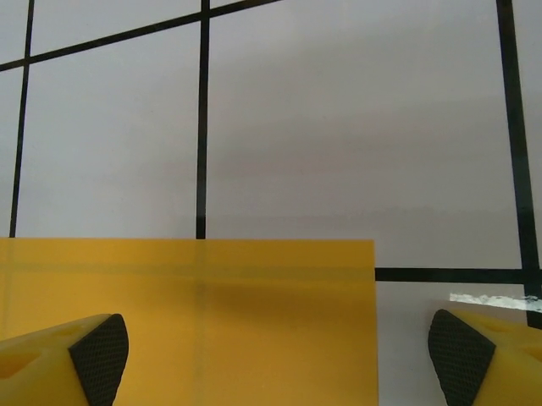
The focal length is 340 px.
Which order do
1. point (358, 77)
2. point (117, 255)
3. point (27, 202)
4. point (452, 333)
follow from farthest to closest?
point (27, 202)
point (117, 255)
point (358, 77)
point (452, 333)

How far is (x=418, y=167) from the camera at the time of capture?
10.0cm

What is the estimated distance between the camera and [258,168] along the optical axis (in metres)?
0.117

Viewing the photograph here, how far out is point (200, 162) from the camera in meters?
0.125

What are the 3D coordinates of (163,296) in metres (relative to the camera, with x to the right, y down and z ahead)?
(-0.040, 0.034, 0.124)

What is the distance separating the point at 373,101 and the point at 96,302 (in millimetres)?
129

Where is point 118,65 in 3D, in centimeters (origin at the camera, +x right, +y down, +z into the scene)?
(-6.7, -6.2, 14.5)

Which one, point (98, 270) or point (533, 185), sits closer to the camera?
point (533, 185)

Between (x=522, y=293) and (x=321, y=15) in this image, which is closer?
(x=522, y=293)

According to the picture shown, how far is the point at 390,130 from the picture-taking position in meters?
0.104

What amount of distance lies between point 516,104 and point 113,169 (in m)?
0.143

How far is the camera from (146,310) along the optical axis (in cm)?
12.6

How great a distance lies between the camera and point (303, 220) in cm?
11.0

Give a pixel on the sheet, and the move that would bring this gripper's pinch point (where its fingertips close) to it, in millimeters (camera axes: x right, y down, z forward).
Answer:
(254, 320), offset (-7, 4, 19)

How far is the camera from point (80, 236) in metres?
0.141

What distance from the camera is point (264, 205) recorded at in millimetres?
115
